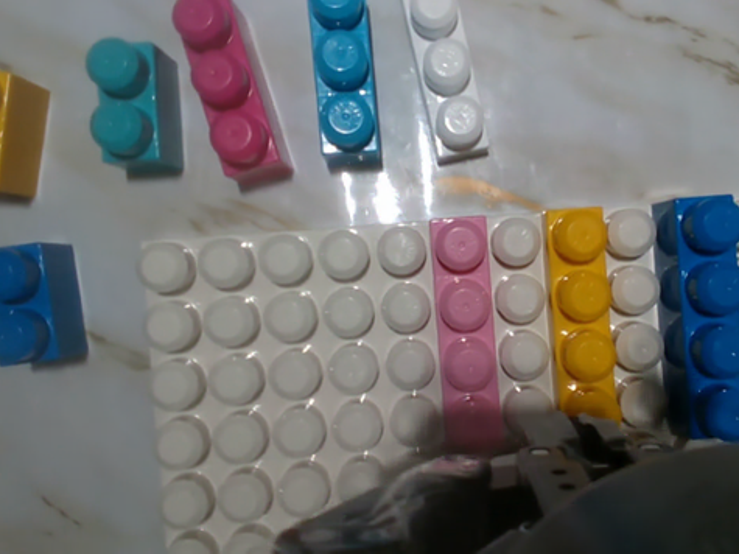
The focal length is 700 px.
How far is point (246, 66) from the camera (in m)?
0.378
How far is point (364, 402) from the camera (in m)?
0.393
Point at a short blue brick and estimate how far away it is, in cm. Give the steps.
Pixel: (24, 274)
Edges: (20, 246), (36, 362)
Apparent size = sqrt((36 - 20)**2 + (362 - 246)**2) = 117 px
Real size ~ 6.1 cm
Distance from the camera = focal length * real size / apparent size = 700 * 6.1 / 117 = 36.5 cm
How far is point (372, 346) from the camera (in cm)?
39.8
